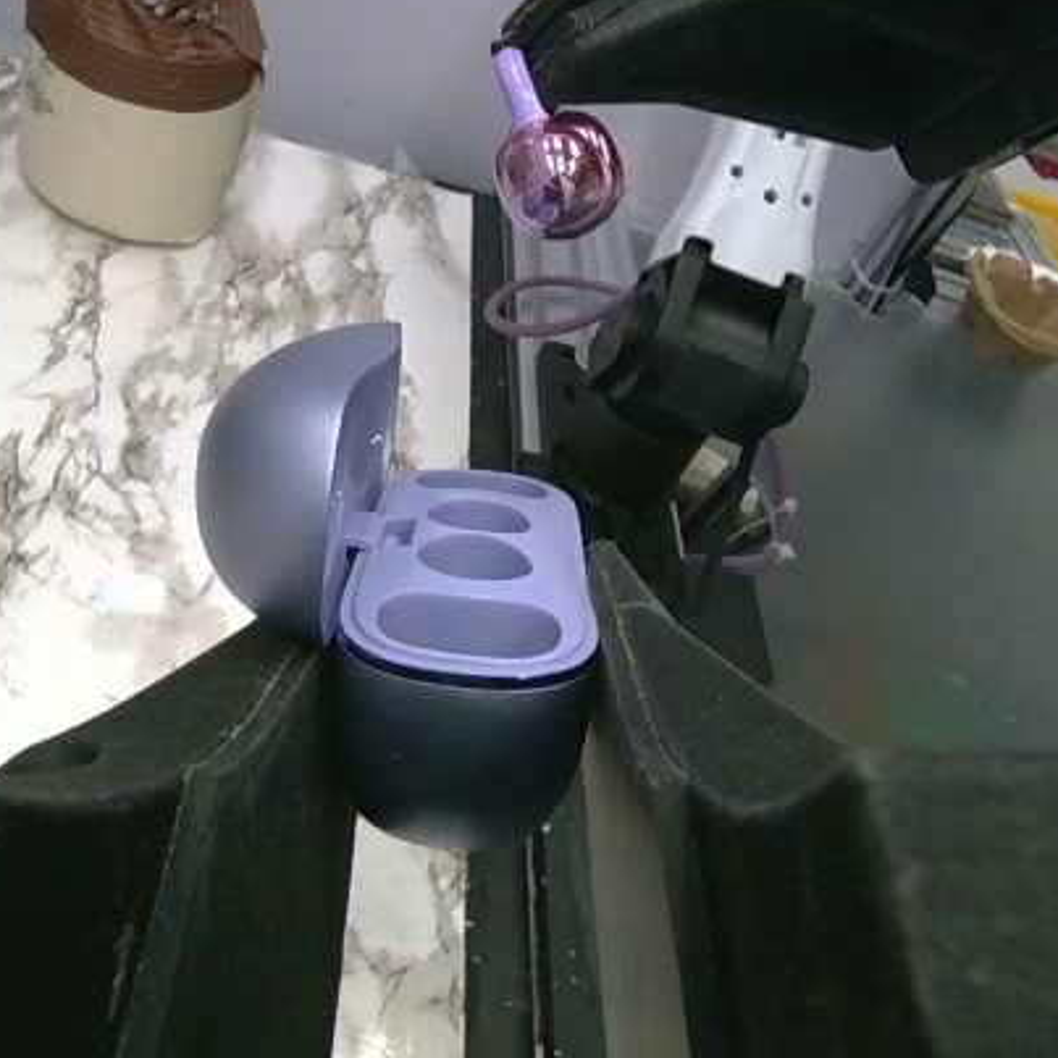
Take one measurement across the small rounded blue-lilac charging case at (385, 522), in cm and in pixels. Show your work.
Physical span: about 5.4 cm
Edges: (284, 350), (553, 806)
Apparent span = sqrt((553 - 284)^2 + (806 - 350)^2) = 529 px
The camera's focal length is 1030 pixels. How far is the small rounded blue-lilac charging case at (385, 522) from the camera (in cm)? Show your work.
Depth = focal length * physical span / apparent span = 1030 * 5.4 / 529 = 10.5 cm
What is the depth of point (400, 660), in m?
0.095
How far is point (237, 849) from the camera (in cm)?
7.0
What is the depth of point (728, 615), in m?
0.520
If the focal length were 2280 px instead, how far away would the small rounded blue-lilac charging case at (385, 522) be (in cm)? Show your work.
Depth = focal length * physical span / apparent span = 2280 * 5.4 / 529 = 23.3 cm
